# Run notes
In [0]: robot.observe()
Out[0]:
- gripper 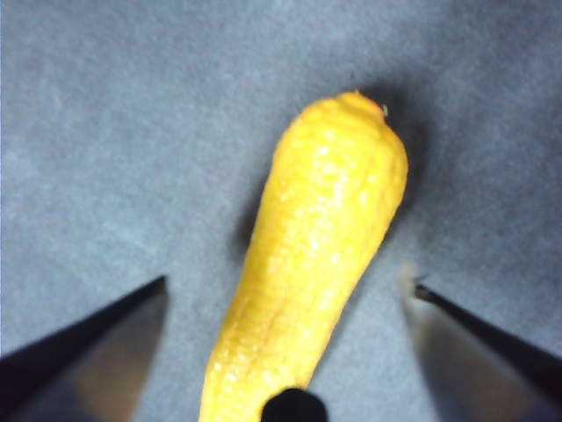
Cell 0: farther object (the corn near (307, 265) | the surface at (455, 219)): The surface at (455, 219).
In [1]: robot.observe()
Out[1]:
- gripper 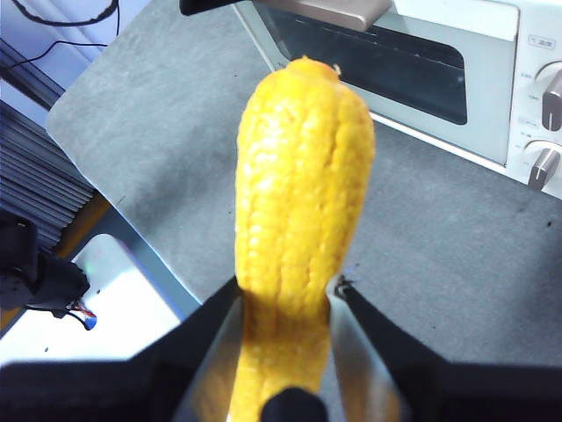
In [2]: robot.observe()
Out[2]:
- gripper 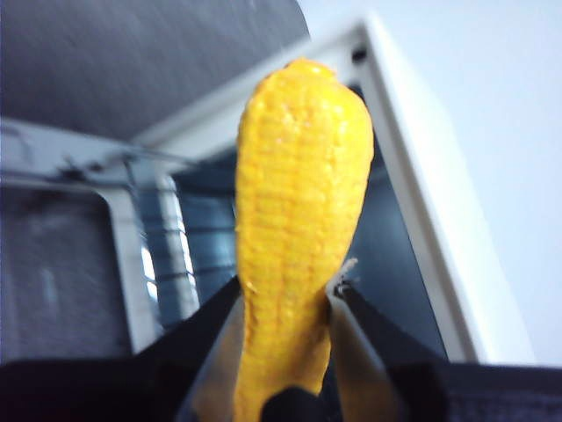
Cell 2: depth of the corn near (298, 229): 4 in.
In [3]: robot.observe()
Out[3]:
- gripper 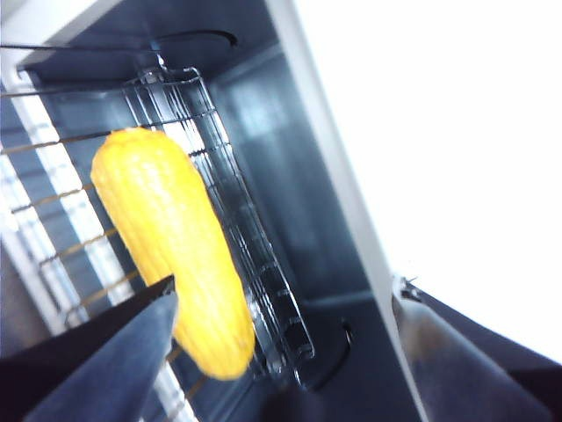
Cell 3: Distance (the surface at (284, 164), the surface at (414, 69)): 9 in.
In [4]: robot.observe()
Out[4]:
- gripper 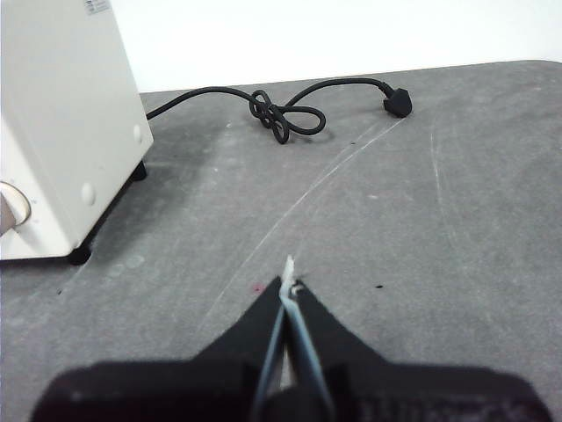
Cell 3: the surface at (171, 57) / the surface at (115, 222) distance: 6 in.
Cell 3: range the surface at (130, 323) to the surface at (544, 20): 6 in.
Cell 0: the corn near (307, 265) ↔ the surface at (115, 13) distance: 4 in.
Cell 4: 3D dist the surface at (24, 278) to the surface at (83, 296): 3 in.
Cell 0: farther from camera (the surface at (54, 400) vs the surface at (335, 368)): The surface at (335, 368).
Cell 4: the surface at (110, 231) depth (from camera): 15 in.
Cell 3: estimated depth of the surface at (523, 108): 6 in.
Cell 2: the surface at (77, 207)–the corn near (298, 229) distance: 8 in.
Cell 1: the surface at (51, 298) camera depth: 18 in.
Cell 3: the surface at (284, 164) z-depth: 14 in.
